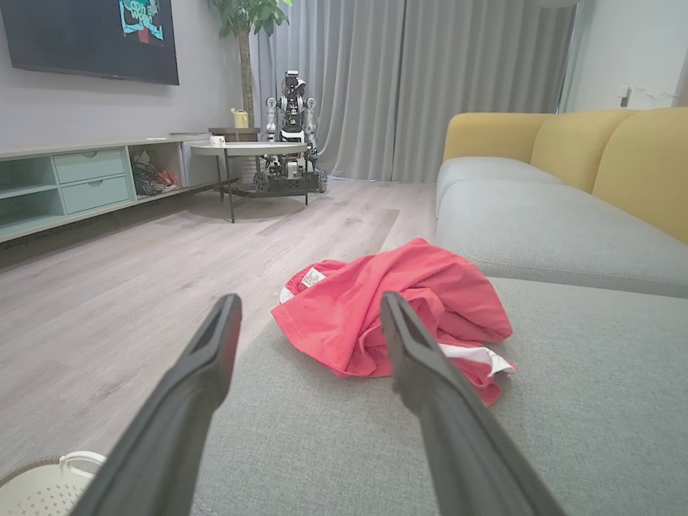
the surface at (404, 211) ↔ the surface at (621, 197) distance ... 1.41 metres
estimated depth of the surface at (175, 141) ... 2.27 metres
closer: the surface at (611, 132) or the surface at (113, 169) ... the surface at (611, 132)
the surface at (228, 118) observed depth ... 3.40 metres
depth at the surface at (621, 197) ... 1.35 metres
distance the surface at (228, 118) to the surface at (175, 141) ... 1.27 metres
